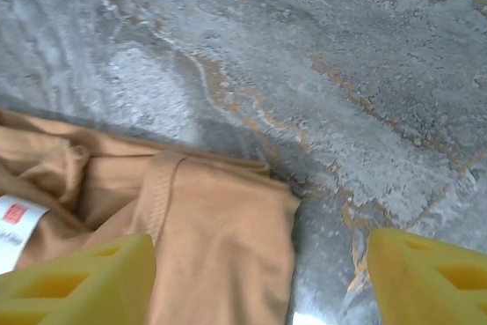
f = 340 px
To bring the small white neck label to the cloth at (217,219), should the robot move it toward the left or the right side of the image?
Answer:
right
Is advancing the gripper 0.035 m too little to take its fingertips up to the cloth at (217,219)? Reply YES or NO.
Answer:
YES
Does pushing the gripper 0.075 m ahead make its fingertips overshoot the small white neck label? Reply YES or NO.
Answer:
YES
